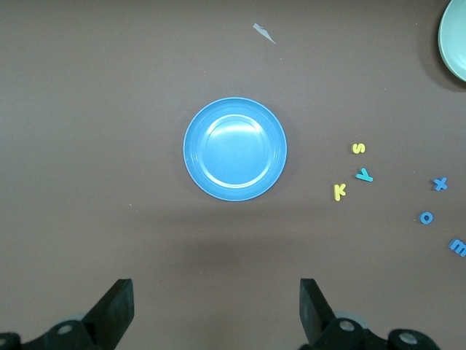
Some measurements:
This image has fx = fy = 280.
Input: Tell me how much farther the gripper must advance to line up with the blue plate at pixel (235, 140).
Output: 0.401 m.
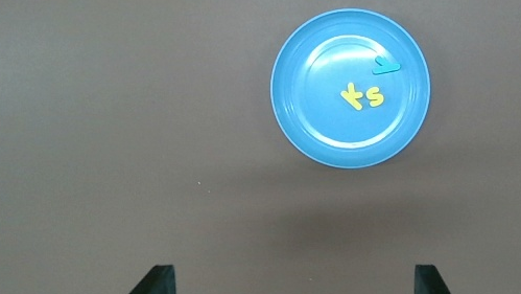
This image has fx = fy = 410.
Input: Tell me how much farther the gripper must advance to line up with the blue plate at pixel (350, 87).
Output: 0.363 m.
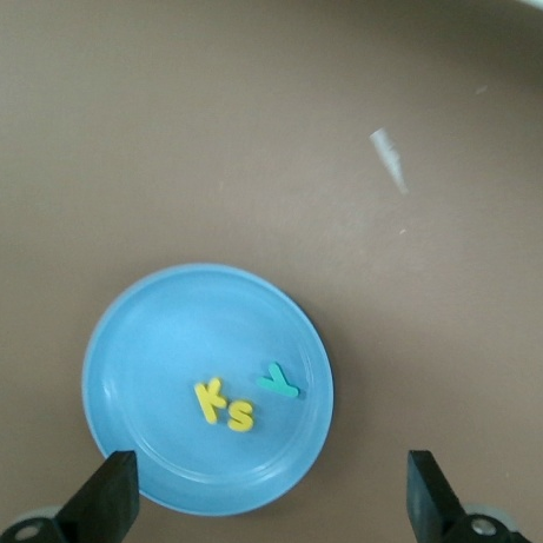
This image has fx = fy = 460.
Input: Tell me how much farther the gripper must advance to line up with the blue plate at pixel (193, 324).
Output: 0.204 m.
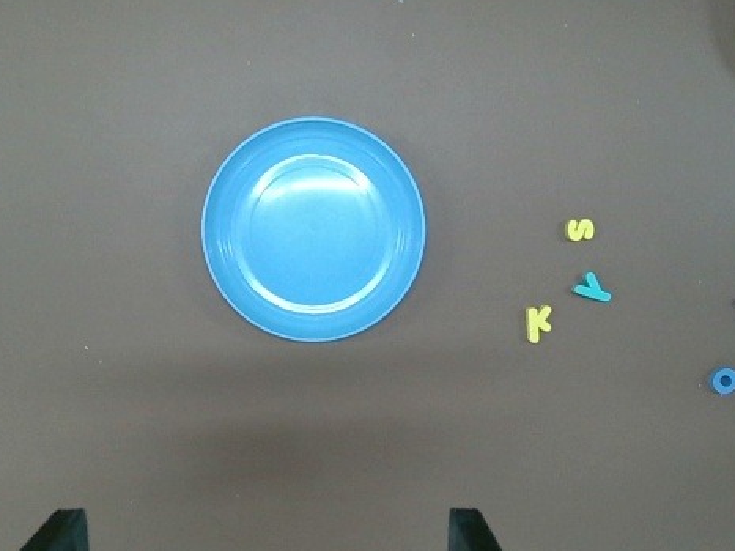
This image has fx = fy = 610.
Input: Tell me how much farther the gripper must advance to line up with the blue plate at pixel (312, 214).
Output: 0.401 m.
